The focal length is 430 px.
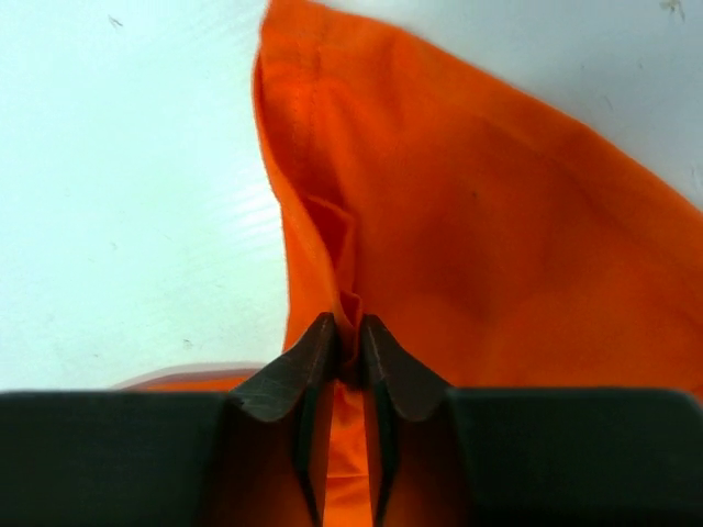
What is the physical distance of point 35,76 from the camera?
164 millimetres

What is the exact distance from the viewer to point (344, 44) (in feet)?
0.444

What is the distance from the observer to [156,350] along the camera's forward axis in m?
0.195

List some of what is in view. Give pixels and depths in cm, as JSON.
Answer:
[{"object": "cloth", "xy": [349, 302], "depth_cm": 15.3}]

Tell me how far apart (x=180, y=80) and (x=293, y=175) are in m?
0.053

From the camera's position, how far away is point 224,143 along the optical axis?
0.515 ft

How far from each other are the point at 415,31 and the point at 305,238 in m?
0.075

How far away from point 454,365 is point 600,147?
8.9cm

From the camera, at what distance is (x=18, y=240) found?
0.630ft

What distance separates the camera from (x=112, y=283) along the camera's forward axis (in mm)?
189

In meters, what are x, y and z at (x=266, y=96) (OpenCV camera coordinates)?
(-0.028, -0.056, 0.146)

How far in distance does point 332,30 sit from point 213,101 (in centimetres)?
4.9

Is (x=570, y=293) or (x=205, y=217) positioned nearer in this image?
(x=570, y=293)

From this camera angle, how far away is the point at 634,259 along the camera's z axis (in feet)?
0.461

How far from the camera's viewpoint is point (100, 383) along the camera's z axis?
0.689 feet

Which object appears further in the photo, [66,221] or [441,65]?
[66,221]

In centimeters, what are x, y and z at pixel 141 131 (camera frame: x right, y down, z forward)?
(-7.9, -4.9, 16.2)

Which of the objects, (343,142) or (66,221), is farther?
(66,221)
